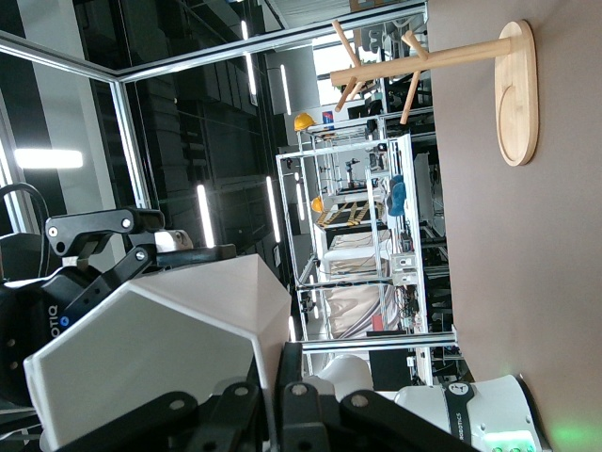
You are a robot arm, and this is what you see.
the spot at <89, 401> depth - 15.0 centimetres
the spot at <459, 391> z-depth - 71.5 centimetres
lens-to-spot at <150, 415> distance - 10.3 centimetres
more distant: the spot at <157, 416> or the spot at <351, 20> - the spot at <351, 20>
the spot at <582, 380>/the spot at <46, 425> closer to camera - the spot at <46, 425>
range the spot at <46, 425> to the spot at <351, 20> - 132.2 centimetres
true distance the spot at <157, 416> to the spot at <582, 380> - 58.9 centimetres
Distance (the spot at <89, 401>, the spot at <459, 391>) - 73.5 centimetres
